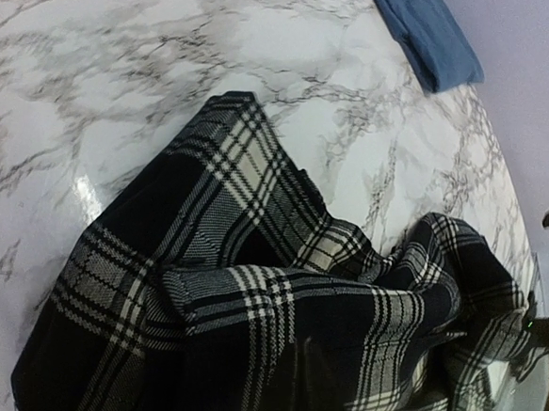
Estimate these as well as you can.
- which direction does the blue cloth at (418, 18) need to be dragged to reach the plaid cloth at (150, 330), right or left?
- Left
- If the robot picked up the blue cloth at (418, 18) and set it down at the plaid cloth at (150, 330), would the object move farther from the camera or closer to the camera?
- Closer
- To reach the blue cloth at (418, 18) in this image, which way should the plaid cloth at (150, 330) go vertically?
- Up
